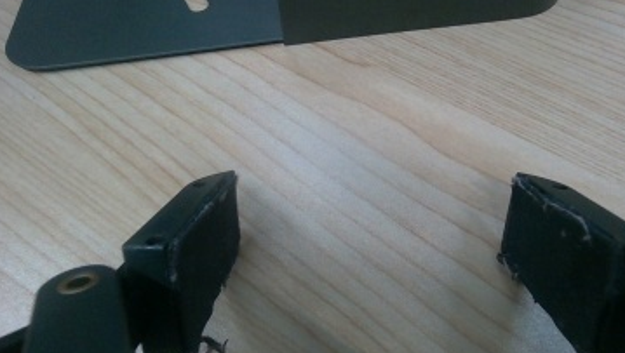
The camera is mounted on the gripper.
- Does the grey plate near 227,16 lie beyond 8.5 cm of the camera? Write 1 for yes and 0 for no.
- 1
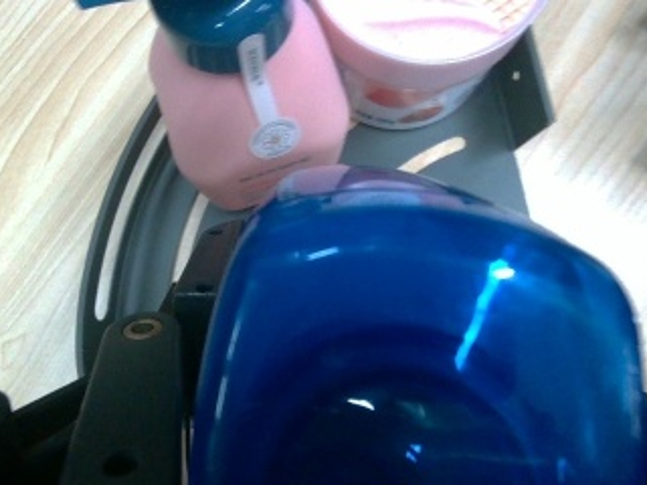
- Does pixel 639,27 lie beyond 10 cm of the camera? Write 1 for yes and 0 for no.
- 1
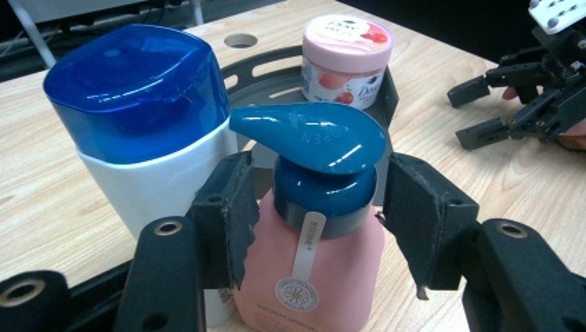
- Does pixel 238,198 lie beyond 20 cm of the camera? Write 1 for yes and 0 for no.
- 0
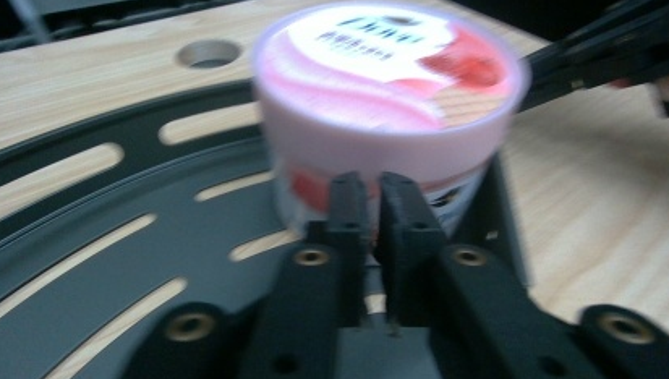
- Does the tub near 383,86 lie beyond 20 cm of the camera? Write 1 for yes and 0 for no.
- 0
